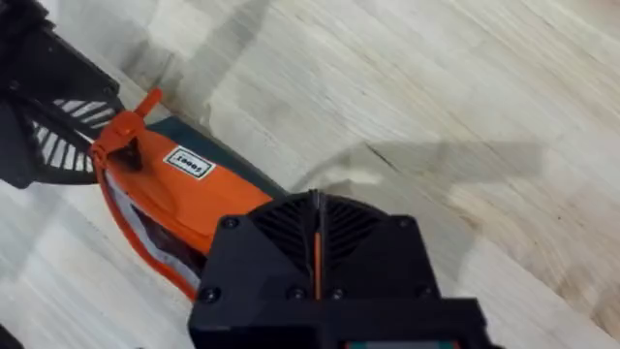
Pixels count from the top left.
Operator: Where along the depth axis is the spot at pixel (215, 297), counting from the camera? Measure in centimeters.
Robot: 13.0 centimeters
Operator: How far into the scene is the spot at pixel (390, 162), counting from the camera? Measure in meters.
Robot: 0.312 meters
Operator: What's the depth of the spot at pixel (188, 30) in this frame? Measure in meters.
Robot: 0.335 meters
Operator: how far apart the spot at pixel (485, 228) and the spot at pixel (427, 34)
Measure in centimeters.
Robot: 17.4 centimeters
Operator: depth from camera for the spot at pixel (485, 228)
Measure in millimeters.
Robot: 303 millimeters
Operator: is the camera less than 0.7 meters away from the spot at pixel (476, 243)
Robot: Yes
